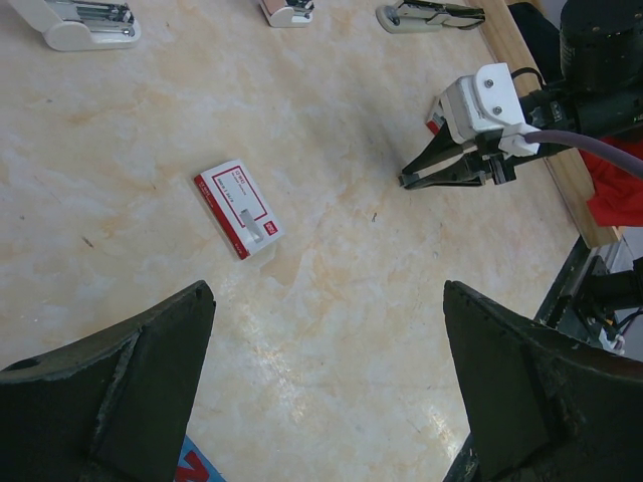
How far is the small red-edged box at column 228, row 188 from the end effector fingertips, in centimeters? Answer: 16.4 centimeters away.
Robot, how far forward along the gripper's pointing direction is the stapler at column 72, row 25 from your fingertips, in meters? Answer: That'd be 0.173 meters.
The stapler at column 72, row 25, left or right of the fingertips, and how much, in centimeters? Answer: 15.9 centimeters left.
